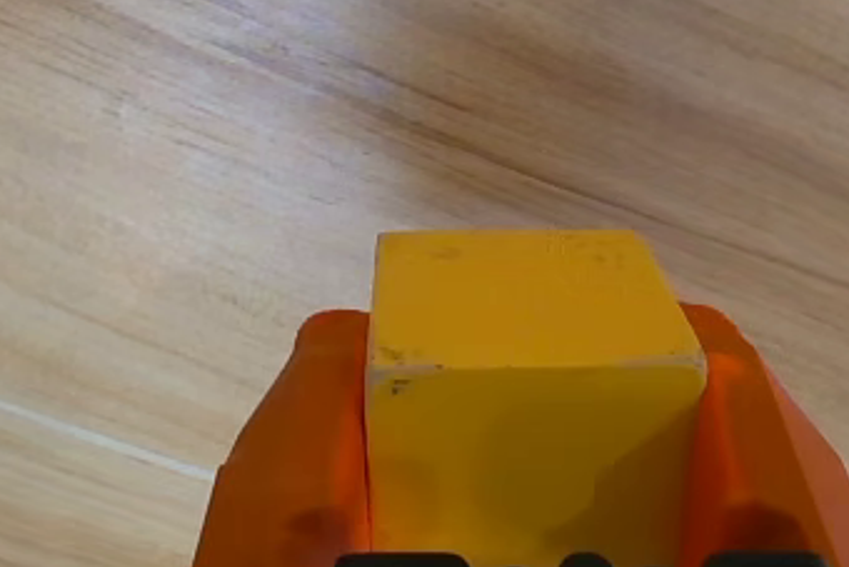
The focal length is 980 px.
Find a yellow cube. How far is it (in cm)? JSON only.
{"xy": [538, 370], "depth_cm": 11.5}
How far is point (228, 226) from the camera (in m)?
0.204
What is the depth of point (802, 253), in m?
0.211
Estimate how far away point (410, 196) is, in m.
0.203
